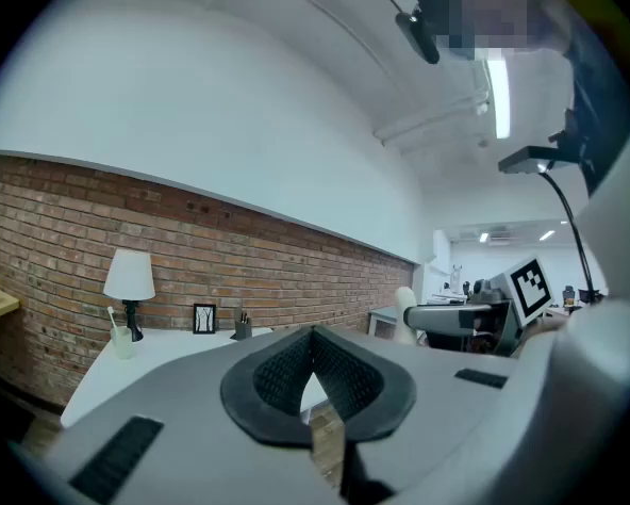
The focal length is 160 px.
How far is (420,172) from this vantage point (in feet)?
8.927

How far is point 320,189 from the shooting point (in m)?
1.043

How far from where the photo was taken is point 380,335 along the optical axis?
175.6 cm

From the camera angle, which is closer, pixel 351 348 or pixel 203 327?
pixel 351 348

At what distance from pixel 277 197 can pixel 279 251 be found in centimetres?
33.6

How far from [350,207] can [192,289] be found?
1202 mm

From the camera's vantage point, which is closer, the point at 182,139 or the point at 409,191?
the point at 182,139

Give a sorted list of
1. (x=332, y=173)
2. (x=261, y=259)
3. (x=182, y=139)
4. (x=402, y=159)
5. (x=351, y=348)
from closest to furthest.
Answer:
(x=351, y=348)
(x=182, y=139)
(x=261, y=259)
(x=332, y=173)
(x=402, y=159)

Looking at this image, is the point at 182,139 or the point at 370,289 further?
the point at 370,289

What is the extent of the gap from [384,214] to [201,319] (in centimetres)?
183.4

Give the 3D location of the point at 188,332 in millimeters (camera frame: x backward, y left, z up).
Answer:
(-608, 611, -390)

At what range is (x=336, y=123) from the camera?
1192mm

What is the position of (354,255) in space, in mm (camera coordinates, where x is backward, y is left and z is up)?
(-1525, -386, -26)

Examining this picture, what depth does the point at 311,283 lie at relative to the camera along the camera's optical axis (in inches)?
45.70

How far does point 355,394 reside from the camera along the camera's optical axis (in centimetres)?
6.2

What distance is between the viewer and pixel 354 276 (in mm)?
1524

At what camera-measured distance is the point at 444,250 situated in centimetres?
519.7

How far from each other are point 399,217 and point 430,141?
58.42 inches

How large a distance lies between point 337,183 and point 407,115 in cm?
168.9

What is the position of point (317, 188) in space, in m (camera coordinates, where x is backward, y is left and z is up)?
(-1.023, -0.018, 0.429)

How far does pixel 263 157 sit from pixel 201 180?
35.0cm

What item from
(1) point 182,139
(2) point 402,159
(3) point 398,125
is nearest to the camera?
(1) point 182,139

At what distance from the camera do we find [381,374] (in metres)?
0.053
